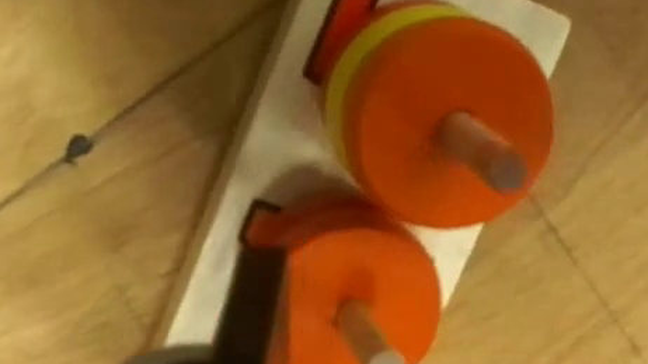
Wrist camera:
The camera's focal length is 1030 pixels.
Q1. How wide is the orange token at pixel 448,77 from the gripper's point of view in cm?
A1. about 3.6 cm

